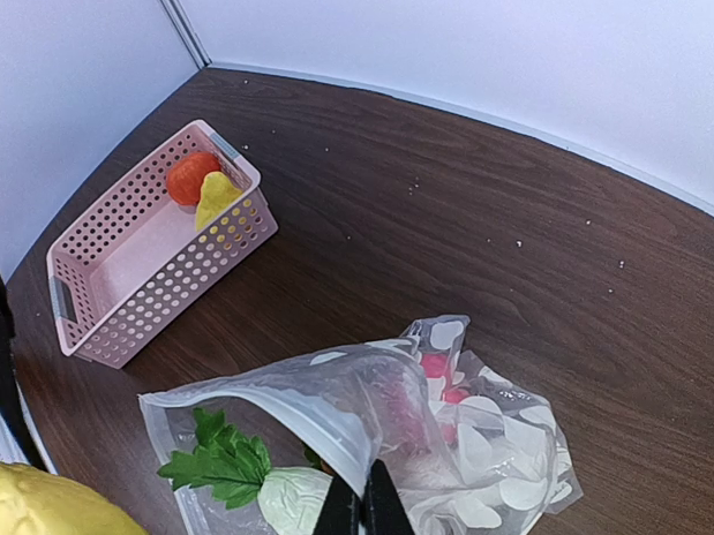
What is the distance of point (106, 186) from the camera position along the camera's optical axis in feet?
2.038

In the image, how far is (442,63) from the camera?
0.468 metres

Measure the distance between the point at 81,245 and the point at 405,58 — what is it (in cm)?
53.4

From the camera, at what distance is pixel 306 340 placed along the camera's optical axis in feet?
1.234

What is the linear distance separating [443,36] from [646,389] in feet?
1.500

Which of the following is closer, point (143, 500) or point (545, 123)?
point (143, 500)

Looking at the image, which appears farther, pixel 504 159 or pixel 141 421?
pixel 504 159

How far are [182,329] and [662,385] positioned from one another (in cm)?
50.0

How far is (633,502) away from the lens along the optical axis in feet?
0.746

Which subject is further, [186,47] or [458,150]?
[186,47]

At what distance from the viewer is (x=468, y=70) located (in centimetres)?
45.0

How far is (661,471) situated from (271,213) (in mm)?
500

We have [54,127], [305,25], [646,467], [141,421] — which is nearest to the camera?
[646,467]

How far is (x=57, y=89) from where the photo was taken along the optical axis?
0.563m

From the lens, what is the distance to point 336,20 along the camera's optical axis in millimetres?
505

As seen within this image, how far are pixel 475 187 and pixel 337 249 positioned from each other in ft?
0.560

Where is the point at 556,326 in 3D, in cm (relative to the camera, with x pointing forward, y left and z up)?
(32.4, -18.2, -5.4)

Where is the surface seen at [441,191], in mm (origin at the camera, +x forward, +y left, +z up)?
(431, -95, 85)

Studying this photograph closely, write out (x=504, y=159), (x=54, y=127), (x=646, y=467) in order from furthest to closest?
(x=54, y=127), (x=504, y=159), (x=646, y=467)

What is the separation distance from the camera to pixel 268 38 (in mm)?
623

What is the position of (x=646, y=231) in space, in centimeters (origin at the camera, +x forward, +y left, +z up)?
(34.5, -31.5, 4.0)

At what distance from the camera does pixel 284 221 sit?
1.512 feet

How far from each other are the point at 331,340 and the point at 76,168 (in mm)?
695
